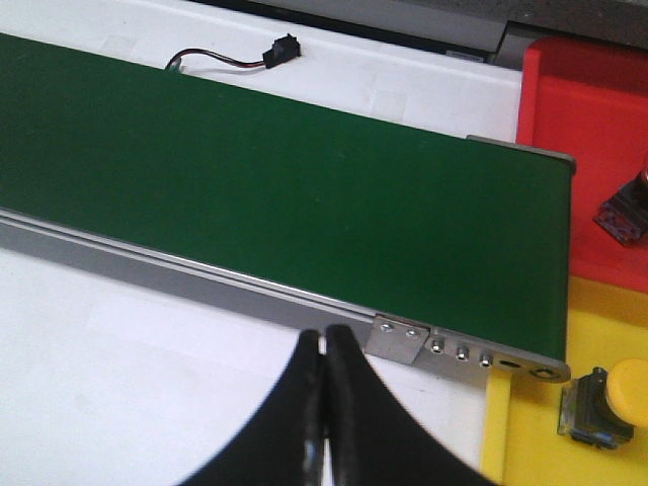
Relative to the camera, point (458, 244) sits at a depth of 32.1 cm.
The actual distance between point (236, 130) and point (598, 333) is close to 30.1 cm.
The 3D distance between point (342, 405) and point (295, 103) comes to 32.4 cm.
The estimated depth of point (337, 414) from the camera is 8.3 cm.
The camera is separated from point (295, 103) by 37.9 cm.
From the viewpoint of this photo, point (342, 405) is 8.1 cm away.
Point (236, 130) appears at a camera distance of 36.5 cm.
